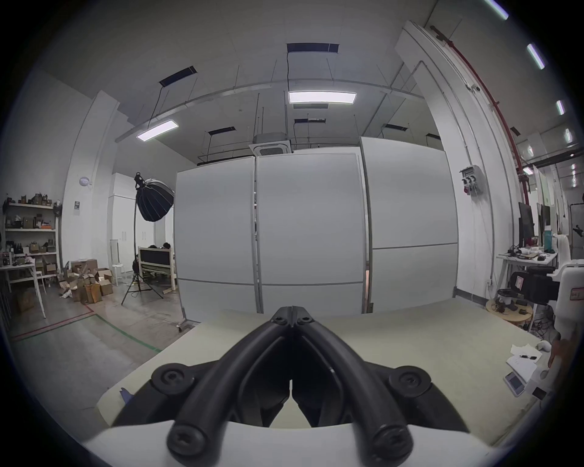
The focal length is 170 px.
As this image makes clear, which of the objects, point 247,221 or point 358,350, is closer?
point 358,350

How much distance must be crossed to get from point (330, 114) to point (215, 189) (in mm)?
6074

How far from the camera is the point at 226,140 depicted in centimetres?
680.1

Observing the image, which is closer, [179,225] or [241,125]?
[179,225]

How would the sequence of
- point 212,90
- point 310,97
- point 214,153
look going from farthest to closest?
1. point 214,153
2. point 212,90
3. point 310,97

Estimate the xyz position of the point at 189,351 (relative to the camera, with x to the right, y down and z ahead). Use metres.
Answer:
(-0.507, 0.582, 0.625)

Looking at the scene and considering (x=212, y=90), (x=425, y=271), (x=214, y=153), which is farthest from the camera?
(x=214, y=153)

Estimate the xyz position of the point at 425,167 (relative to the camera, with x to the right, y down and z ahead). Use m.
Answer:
(1.425, -0.711, 1.408)

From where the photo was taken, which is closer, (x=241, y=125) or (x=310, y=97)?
(x=310, y=97)

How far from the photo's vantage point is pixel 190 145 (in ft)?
21.612

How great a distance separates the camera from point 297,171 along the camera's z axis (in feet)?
4.982

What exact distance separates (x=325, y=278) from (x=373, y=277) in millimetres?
443

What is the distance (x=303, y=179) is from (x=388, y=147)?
38.10 inches

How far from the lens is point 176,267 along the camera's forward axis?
1613 mm

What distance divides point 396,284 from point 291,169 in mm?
1478

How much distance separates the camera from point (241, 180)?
1.553 m

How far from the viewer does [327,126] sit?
6.303 m

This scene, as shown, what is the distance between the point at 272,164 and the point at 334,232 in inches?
33.69

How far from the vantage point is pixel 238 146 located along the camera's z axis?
733.1 cm

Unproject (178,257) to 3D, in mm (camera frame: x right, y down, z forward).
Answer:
(-1244, 257, 1612)

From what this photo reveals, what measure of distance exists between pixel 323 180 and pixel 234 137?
7022mm

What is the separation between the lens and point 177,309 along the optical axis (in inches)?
79.59

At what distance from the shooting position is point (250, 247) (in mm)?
1537
